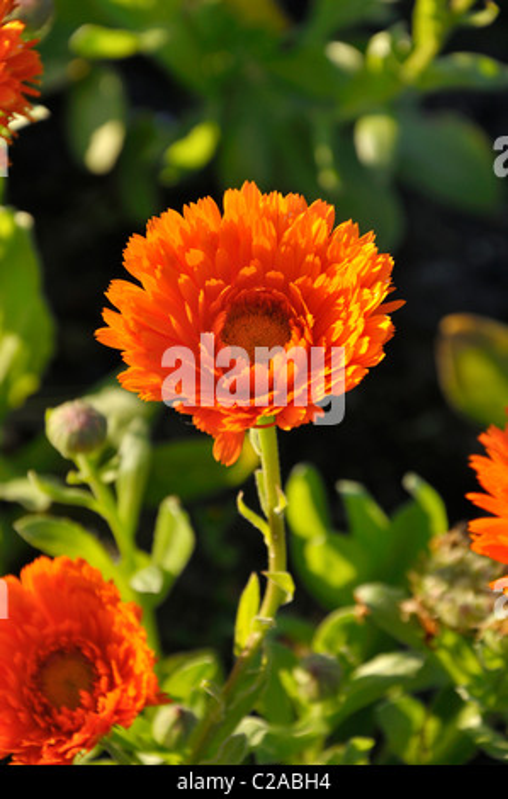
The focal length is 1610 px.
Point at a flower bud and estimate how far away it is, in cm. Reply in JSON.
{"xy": [75, 429], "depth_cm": 39.7}
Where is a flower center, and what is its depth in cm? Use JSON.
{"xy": [255, 325], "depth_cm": 32.9}
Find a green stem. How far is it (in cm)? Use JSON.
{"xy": [269, 609], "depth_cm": 36.1}
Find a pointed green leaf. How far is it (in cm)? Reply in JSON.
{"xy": [97, 119], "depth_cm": 62.2}
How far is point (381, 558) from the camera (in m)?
0.478
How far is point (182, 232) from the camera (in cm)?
32.1
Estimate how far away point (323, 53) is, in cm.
61.5
